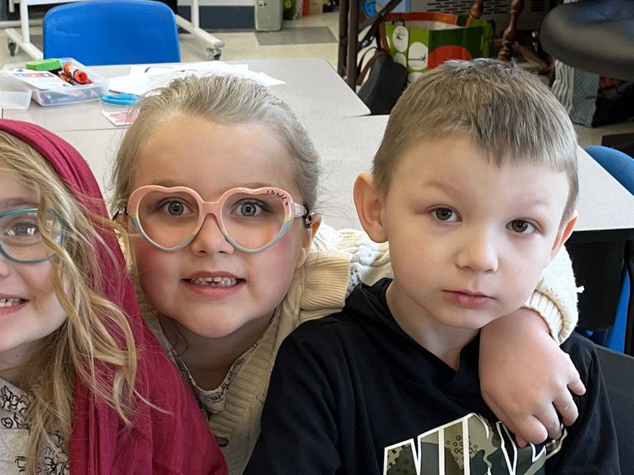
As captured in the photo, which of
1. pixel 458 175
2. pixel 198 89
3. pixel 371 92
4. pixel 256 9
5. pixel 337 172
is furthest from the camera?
pixel 256 9

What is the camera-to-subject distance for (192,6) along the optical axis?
19.1 ft

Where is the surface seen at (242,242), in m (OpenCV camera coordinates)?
(-0.07, 0.00, 1.09)

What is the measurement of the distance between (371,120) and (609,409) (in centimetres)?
134

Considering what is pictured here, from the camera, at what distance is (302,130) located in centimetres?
122

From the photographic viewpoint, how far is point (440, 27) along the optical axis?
4.54 metres

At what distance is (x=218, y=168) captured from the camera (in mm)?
1115

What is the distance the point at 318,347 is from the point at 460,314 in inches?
5.4

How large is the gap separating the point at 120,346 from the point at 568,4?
3.29 metres

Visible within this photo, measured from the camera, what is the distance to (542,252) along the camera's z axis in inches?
40.1

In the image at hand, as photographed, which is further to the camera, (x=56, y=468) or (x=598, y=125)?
(x=598, y=125)

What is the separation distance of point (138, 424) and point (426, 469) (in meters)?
0.26

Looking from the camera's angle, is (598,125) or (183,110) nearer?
(183,110)

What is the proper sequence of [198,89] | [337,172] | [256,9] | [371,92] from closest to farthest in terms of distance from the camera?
[198,89] → [337,172] → [371,92] → [256,9]

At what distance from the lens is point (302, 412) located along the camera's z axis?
1034 millimetres

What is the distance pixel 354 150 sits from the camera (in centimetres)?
219

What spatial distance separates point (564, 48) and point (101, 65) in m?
1.54

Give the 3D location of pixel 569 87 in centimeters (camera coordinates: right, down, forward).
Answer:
(95, -56, 461)

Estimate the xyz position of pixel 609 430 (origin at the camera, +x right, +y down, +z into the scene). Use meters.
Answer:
(0.27, 0.18, 1.10)

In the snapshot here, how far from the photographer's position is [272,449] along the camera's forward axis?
102 cm

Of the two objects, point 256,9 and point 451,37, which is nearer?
point 451,37

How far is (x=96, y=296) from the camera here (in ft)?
3.32

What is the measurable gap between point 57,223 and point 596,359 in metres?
0.52
